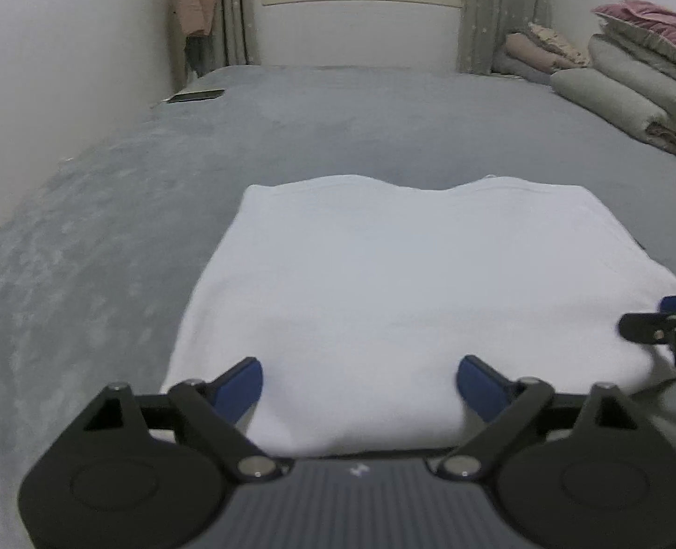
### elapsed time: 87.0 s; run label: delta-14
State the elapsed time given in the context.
The elapsed time is 87.0 s.

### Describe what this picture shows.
A black gripper with blue pads is in front of a white cloth laid on a grey bed, with folded bedding and pillows stacked at the far right and curtains in the background.

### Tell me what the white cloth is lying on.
The white cloth is lying on a large grey surface that looks like a bed.

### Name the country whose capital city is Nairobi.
Nairobi is the capital of Kenya.

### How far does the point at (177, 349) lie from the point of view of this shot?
About 15.7 centimeters.

